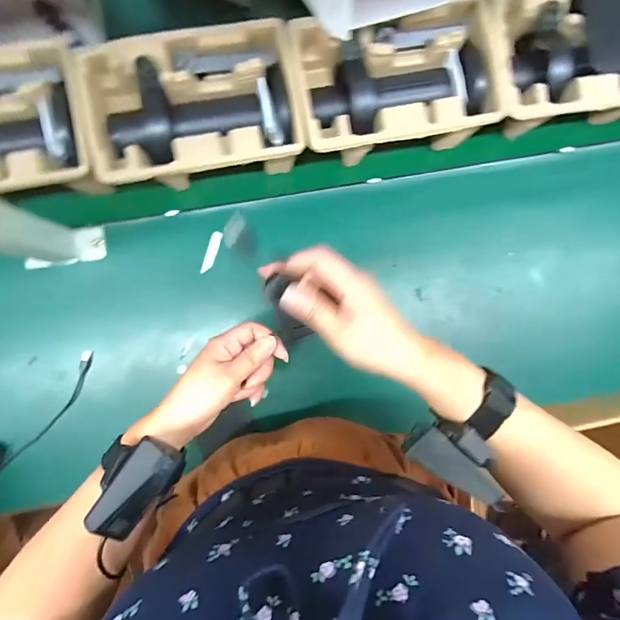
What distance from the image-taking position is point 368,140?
1.452 ft

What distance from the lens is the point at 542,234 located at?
547 millimetres

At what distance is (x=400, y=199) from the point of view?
22.90 inches

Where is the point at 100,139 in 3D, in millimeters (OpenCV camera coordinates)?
(-227, -185, 426)

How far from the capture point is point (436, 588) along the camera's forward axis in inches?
7.02

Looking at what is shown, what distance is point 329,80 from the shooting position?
18.97 inches

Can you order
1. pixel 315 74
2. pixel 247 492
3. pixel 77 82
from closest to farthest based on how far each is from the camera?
pixel 247 492, pixel 77 82, pixel 315 74

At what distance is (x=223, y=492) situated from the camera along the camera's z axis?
0.351 meters

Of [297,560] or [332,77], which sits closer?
[297,560]

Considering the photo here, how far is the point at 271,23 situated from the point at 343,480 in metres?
0.476

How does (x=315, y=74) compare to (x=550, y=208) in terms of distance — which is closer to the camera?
(x=315, y=74)

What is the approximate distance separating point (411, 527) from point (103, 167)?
0.438 metres

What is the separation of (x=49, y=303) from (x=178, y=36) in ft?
1.179

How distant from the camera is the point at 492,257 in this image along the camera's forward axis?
0.547 m

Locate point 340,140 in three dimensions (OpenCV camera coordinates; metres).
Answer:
(0.034, -0.189, 0.439)

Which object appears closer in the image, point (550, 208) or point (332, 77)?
point (332, 77)

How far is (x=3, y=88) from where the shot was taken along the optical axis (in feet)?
1.392

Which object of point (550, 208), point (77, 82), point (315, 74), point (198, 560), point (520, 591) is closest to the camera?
point (520, 591)

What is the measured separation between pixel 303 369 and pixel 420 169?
34.2 cm

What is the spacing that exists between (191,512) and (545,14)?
66.9 centimetres

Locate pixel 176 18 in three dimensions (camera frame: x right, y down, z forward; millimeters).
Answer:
(-198, -434, 587)

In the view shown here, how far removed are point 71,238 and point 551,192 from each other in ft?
2.149

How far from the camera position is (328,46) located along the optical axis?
0.438m
